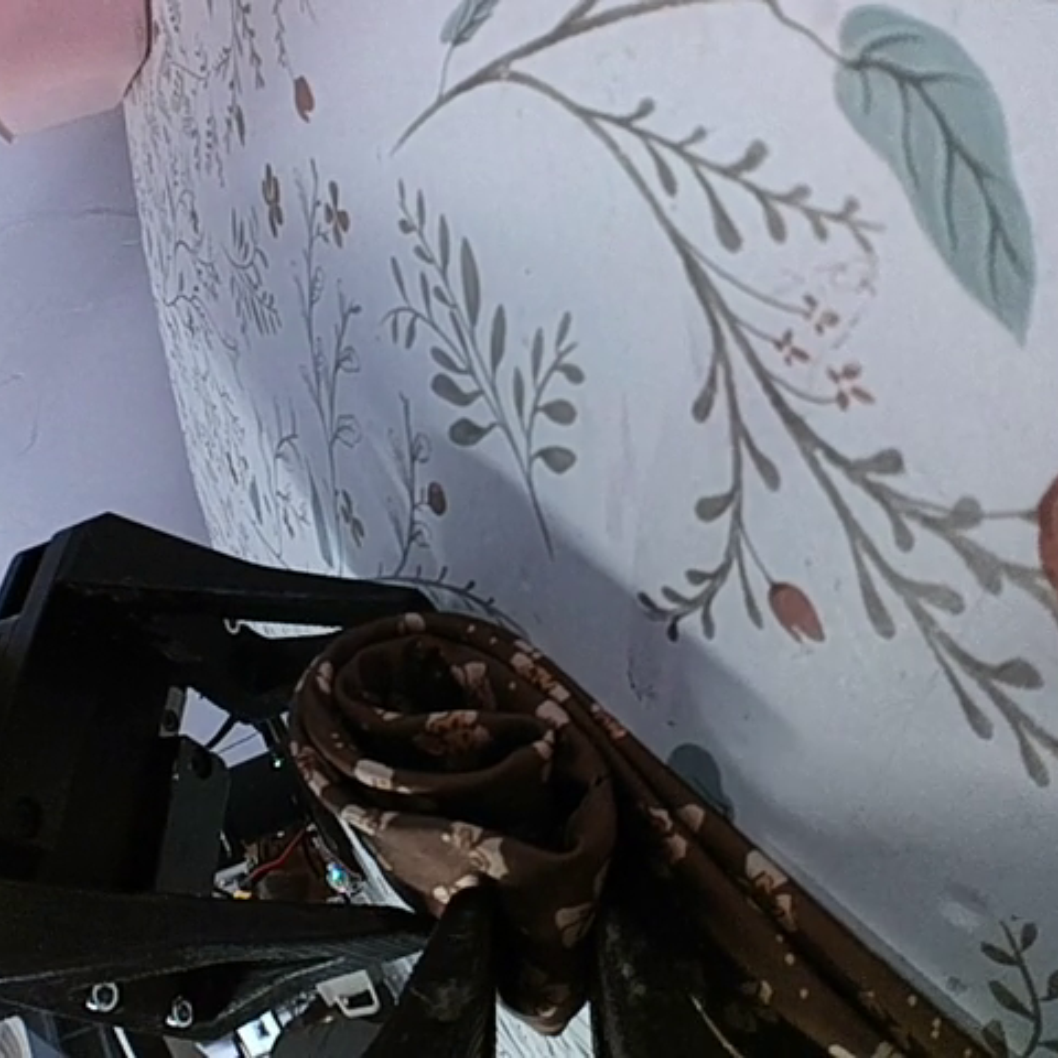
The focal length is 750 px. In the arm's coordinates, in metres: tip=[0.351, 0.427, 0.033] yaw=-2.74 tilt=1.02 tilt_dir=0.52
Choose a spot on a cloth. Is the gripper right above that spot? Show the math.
Cloth: at (446, 739)
Going straight down, the gripper lands at: (648, 845)
Gap right in the picture ≈ -0.019 m
Gap up in the picture ≈ 0.020 m
Picture right, in the arm's axes = (cos(yaw), sin(yaw)) = (cos(-2.74), sin(-2.74)) = (-0.920, -0.391)
Picture up, in the arm's axes = (-sin(yaw), cos(yaw)) = (0.391, -0.920)
Move = gap right · picture right + gap up · picture up = -0.019 · (-0.920, -0.391) + 0.020 · (0.391, -0.920) = (0.025, -0.011) m
Goal = tip + move = (0.351, 0.427) + (0.025, -0.011) = (0.376, 0.416) m
Length of the move = √(0.025² + (-0.011)²) = 0.027 m
Lined up (within 0.02 m)? 0.027 ≥ 0.02, so no
